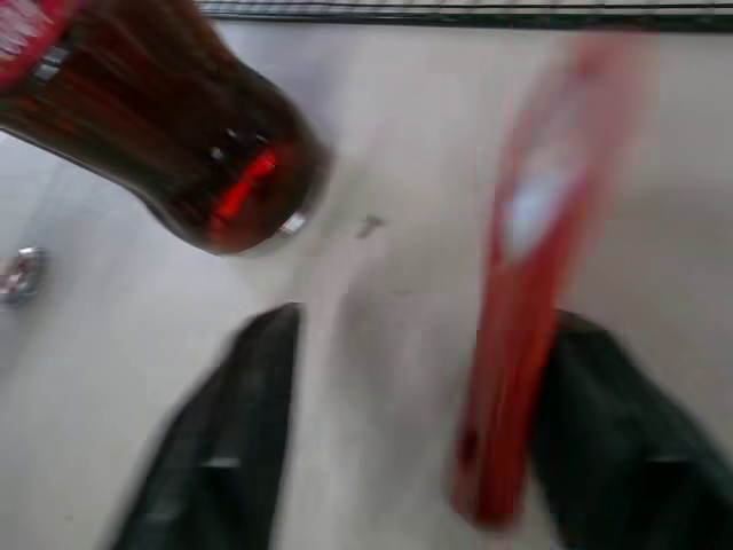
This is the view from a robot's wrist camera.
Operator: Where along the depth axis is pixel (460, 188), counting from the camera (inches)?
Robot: 4.8 inches.
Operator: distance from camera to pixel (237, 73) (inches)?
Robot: 4.9 inches.
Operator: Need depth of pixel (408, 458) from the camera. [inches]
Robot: 4.0 inches.
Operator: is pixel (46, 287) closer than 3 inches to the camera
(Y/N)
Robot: N.
